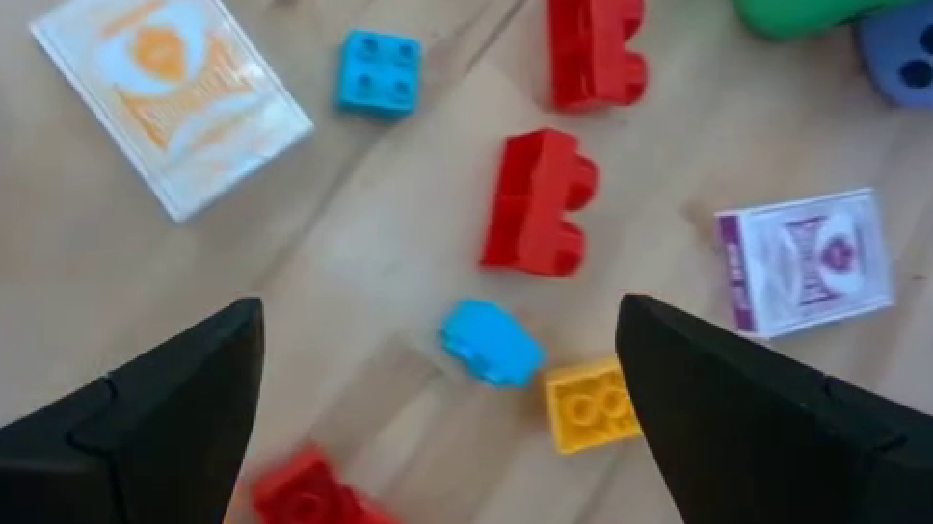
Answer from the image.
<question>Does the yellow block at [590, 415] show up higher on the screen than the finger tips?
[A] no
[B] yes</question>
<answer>[A]</answer>
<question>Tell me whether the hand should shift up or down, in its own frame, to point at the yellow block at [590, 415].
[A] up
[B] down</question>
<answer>[B]</answer>
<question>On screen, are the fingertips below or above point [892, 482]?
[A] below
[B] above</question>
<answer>[B]</answer>
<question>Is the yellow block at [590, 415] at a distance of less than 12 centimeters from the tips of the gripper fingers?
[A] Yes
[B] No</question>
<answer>[B]</answer>
